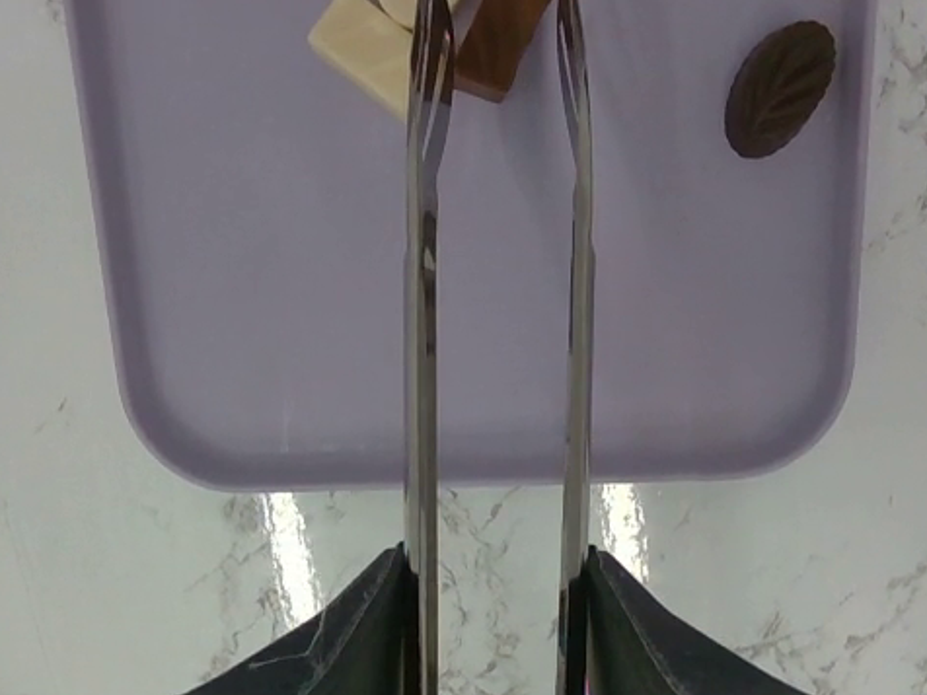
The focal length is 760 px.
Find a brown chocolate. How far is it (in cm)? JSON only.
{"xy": [783, 80], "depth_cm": 20.5}
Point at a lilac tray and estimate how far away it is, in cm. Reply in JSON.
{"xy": [250, 172], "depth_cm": 22.6}
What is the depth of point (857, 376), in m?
0.239
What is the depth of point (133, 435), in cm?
24.7
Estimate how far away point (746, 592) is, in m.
0.256
